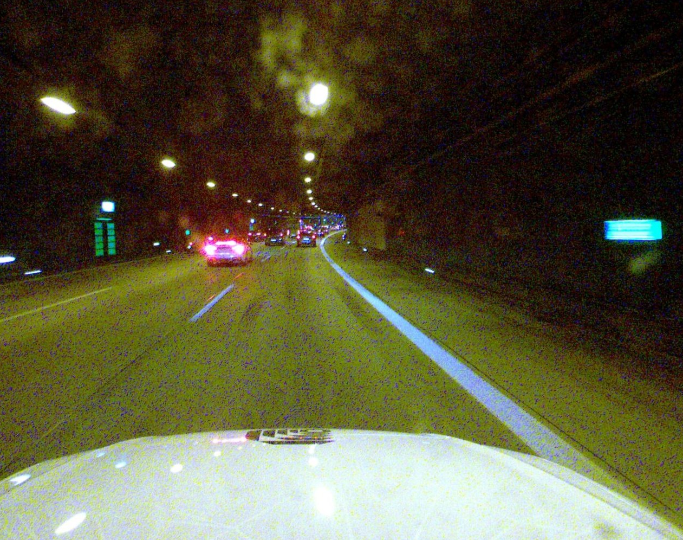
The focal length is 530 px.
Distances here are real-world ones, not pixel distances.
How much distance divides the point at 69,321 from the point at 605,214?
9.63 metres

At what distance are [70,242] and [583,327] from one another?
22208 millimetres

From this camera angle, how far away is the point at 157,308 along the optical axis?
10.3 meters

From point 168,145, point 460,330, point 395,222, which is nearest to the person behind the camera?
point 460,330

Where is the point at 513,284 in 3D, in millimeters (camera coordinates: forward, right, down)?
(13463, 4099, 298)

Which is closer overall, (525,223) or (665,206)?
(665,206)

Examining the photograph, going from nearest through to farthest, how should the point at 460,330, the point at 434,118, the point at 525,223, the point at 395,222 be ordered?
the point at 460,330 < the point at 525,223 < the point at 434,118 < the point at 395,222

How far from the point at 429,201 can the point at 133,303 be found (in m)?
14.0

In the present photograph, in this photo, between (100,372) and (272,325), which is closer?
(100,372)

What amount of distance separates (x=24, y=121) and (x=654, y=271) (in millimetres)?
15613

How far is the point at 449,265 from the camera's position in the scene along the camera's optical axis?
63.8 ft

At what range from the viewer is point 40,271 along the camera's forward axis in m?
18.7

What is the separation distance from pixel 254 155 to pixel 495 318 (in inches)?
679

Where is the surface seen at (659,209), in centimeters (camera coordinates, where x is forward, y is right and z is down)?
(839, 467, -92)

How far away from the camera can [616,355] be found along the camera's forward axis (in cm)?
679

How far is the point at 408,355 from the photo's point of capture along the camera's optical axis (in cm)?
657

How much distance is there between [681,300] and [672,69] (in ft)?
10.5

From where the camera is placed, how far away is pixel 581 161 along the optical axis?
10359 mm

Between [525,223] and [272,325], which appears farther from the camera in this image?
[525,223]

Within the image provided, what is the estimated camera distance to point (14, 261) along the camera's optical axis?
18.5 meters

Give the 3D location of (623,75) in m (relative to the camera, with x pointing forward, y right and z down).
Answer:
(8.94, 4.53, -3.15)

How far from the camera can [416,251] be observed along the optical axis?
81.2 feet

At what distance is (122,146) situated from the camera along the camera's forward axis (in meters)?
19.1
